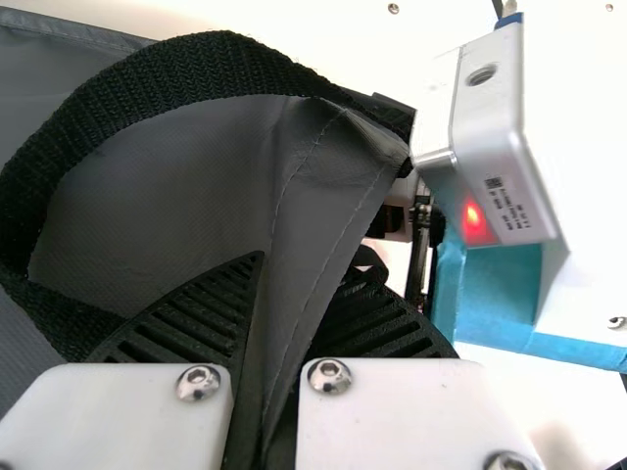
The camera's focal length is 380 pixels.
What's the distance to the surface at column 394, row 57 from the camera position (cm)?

42.5 centimetres

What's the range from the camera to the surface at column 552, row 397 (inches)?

14.6 inches

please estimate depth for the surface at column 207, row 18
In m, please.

0.369 metres

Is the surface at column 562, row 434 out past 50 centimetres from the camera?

No

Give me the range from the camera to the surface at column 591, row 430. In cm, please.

37.3 centimetres

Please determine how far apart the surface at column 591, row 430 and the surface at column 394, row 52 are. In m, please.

0.440 metres

